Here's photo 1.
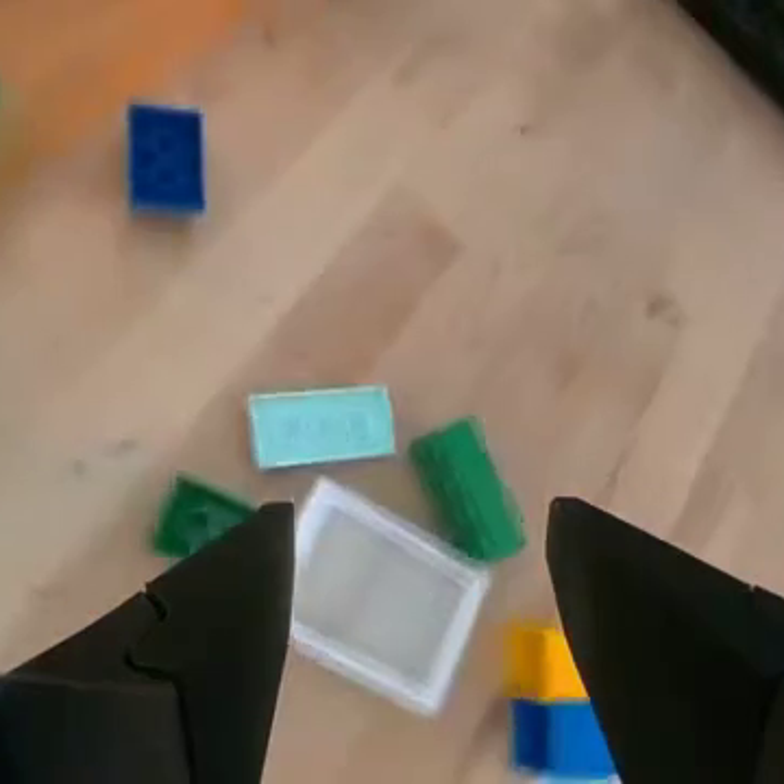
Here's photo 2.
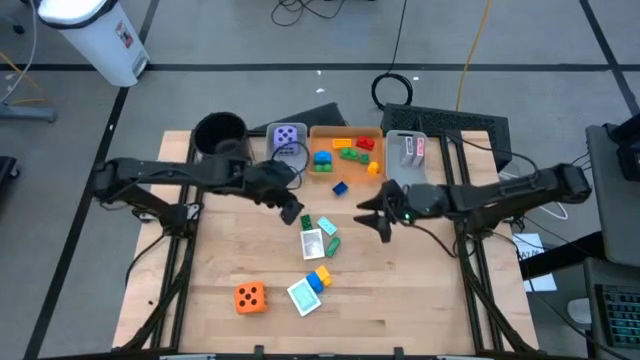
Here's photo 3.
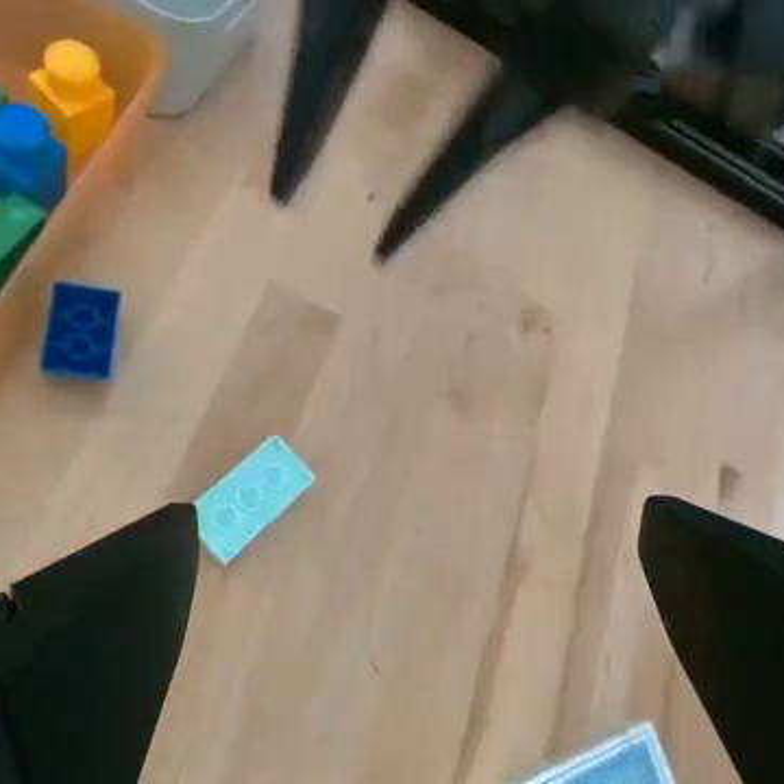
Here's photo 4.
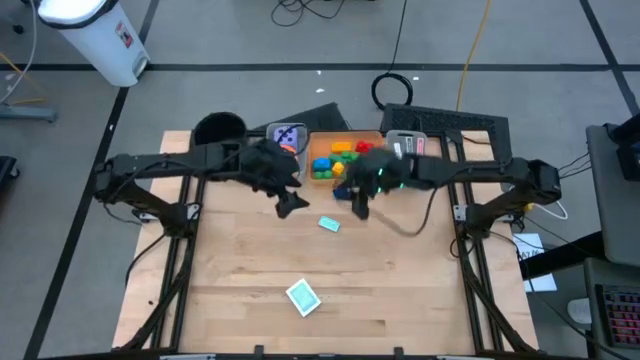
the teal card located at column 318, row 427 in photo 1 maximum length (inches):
2.6
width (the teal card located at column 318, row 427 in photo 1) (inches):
1.3
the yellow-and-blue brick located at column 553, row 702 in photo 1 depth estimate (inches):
11.8
